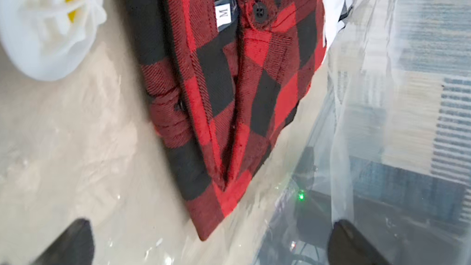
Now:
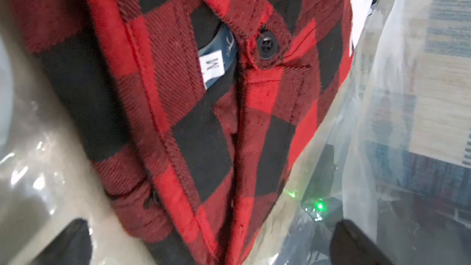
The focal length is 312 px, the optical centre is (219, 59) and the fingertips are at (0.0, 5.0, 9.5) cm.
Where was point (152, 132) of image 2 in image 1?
[185, 45]
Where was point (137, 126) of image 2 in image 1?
[178, 37]
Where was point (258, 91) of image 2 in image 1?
[253, 45]
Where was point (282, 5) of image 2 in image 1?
out of view
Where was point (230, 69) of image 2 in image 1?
[234, 24]
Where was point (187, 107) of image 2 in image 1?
[206, 38]
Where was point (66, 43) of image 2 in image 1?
out of view
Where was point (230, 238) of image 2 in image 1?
[231, 156]
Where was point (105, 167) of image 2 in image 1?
[151, 69]
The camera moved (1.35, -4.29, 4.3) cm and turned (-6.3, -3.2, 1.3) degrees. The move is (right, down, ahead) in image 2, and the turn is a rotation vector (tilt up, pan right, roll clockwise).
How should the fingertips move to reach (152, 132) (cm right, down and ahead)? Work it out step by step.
Match in image 1: (185, 45)
Lens distortion: small
Without the rotation = (185, 45) rotated by (6.3, 3.2, -1.3) degrees = (202, 11)
Parallax in y = 11 - 132 = -121 px
Pixels from centre = 11 - 59 = -48 px
Depth = (focal length * move down - pixels from centre * move ahead) / parallax = (312 * (-4.29) - (-48) * 4.3) / (-121) = (-1338.48 - (-206.4)) / (-121) = -1132.08 / (-121) = 9.4 cm
Right of the camera ≈ -2.0 cm
Down from the camera ≈ 2.0 cm
Offset = (right, down, depth) - fingertips = (-2.0, 2.0, 9.4) - (0.0, 5.0, 9.5) = (-2.0, -3.0, -0.1) cm
Between the fingers? no
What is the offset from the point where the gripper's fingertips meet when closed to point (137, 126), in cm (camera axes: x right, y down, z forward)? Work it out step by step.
Match in image 1: (178, 37)
Lens distortion: small
Without the rotation = (178, 37) rotated by (6.3, 3.2, -1.3) degrees = (194, 3)
Parallax in y = 3 - 126 = -123 px
Pixels from centre = 3 - 59 = -56 px
Depth = (focal length * move down - pixels from centre * move ahead) / parallax = (312 * (-4.29) - (-56) * 4.3) / (-123) = (-1338.48 - (-240.8)) / (-123) = -1097.68 / (-123) = 8.9 cm
Right of the camera = (x - centre x) * depth / focal length = (137 - 219) * 8.9 / 312 = -2.3 cm
Down from the camera = (y - centre y) * depth / focal length = (126 - 59) * 8.9 / 312 = 1.9 cm
Offset = (right, down, depth) - fingertips = (-2.3, 1.9, 8.9) - (0.0, 5.0, 9.5) = (-2.3, -3.1, -0.6) cm
Between the fingers? no
